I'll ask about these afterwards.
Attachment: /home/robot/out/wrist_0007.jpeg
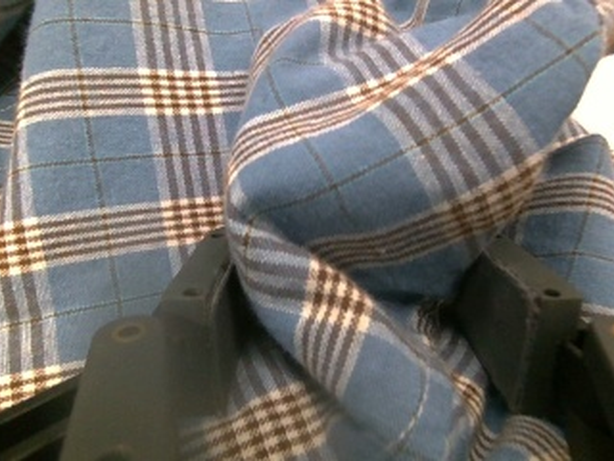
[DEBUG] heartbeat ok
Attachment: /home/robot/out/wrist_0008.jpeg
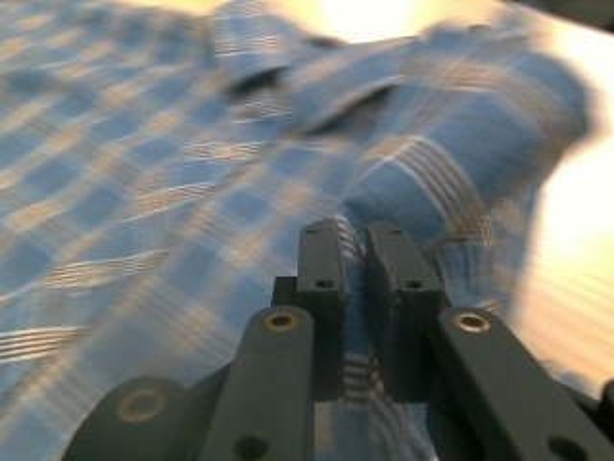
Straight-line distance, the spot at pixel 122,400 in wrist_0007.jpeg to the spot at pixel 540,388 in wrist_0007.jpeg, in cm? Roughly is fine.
7 cm

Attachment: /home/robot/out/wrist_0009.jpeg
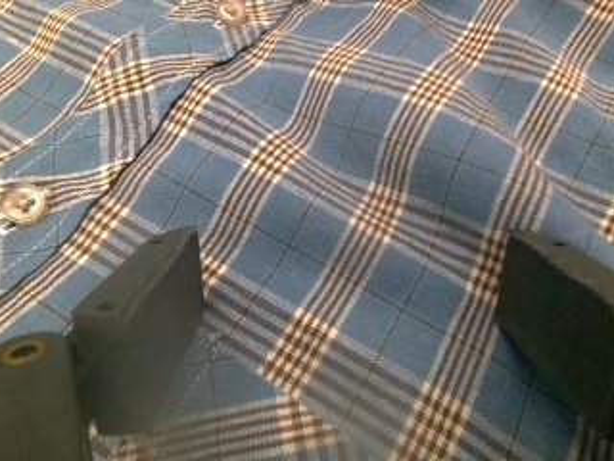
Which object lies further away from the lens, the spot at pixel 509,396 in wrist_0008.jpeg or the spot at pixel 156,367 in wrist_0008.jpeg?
The spot at pixel 156,367 in wrist_0008.jpeg

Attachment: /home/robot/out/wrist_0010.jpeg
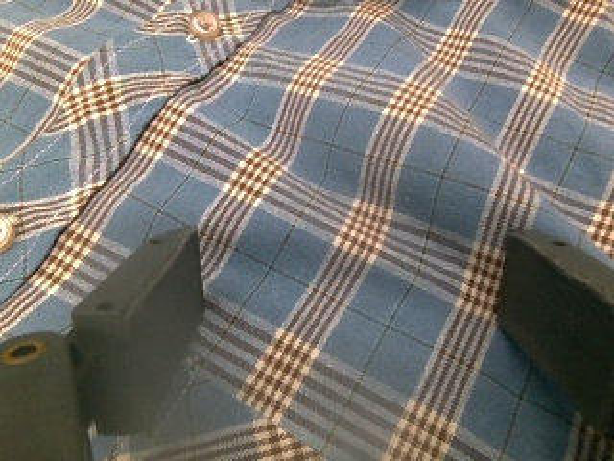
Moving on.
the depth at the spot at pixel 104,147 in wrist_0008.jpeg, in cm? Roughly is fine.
24 cm

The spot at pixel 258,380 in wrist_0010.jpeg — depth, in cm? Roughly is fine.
9 cm

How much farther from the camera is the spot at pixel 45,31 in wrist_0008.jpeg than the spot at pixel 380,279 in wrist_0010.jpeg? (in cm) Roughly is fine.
21 cm

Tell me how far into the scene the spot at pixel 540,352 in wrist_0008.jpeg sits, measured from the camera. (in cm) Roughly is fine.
18 cm

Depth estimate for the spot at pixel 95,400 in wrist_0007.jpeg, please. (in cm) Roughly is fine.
5 cm

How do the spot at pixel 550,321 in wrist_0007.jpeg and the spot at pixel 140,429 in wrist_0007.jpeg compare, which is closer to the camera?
The spot at pixel 140,429 in wrist_0007.jpeg

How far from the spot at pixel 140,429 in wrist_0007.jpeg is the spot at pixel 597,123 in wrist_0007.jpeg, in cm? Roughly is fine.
18 cm

